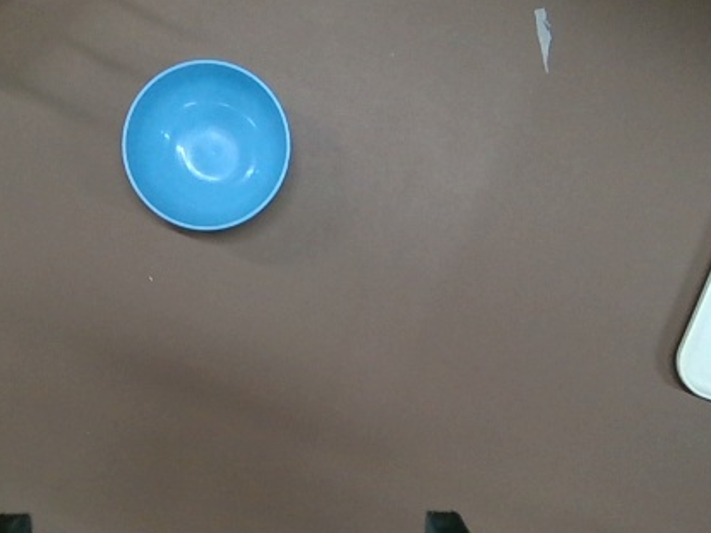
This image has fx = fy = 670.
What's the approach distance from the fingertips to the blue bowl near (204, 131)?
41.2 centimetres forward.
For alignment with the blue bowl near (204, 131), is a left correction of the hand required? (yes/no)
Yes
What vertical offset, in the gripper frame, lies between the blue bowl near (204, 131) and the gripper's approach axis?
Estimate: 14.8 centimetres up.
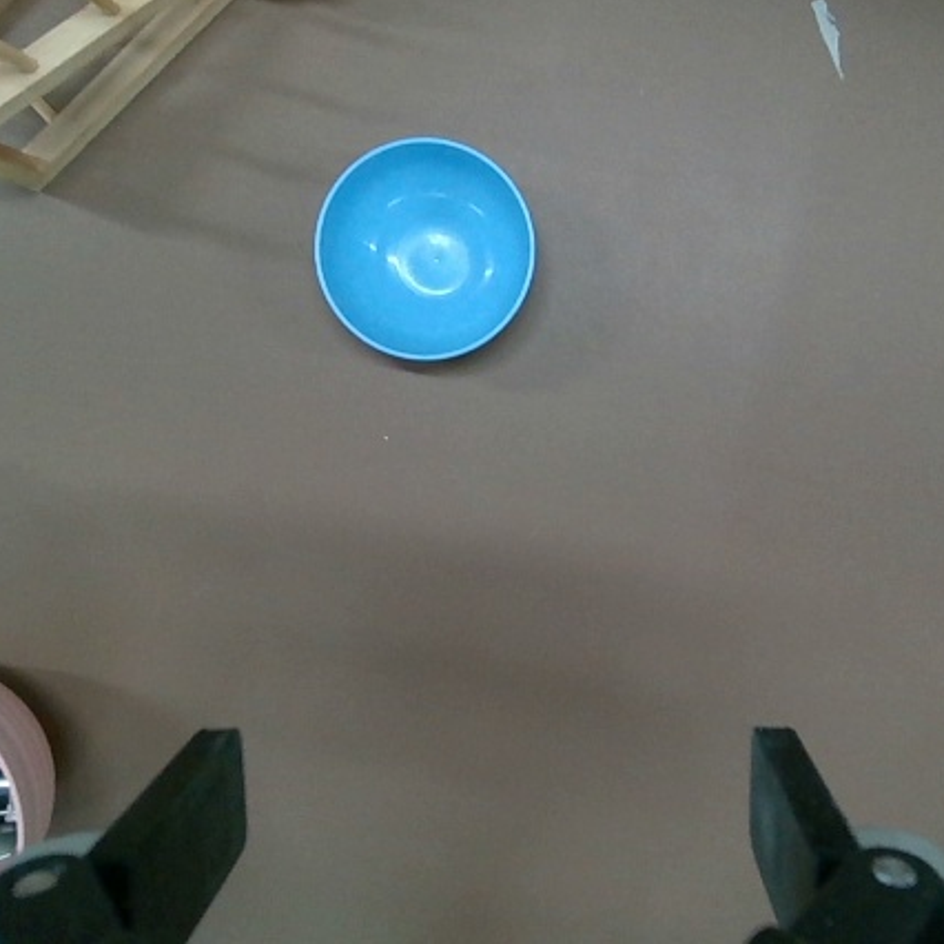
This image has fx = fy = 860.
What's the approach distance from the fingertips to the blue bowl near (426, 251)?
40.8 centimetres forward.
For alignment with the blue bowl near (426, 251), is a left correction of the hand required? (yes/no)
Yes
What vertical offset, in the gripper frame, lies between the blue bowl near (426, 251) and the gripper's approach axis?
Estimate: 13.8 centimetres up.
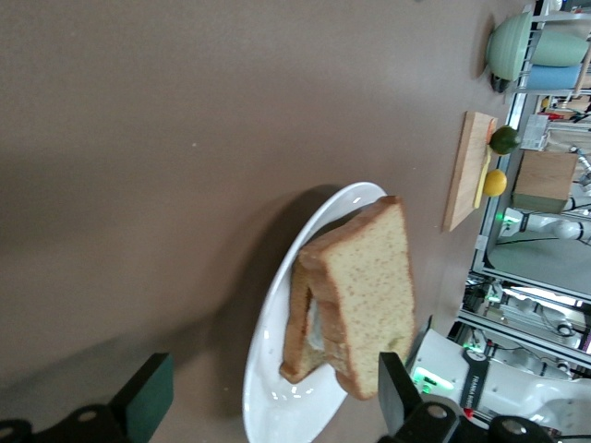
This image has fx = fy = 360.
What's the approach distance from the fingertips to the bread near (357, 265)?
9.0 centimetres forward.
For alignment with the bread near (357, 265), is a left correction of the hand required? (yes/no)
No
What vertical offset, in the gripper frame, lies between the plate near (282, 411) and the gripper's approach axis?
Estimate: 9.5 centimetres down.
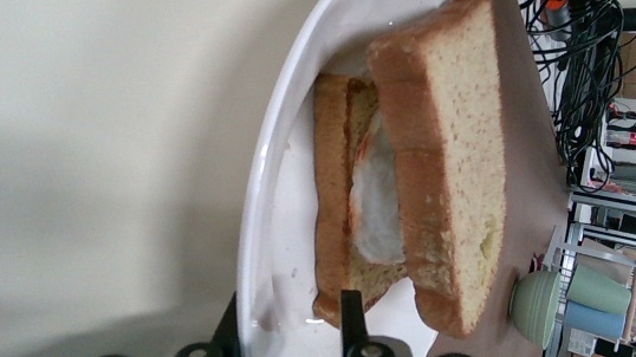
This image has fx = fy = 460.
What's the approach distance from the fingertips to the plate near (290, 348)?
1.1 centimetres forward.
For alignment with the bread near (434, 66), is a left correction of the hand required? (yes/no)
No
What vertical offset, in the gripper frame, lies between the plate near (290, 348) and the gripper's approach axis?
Estimate: 1.8 centimetres down.
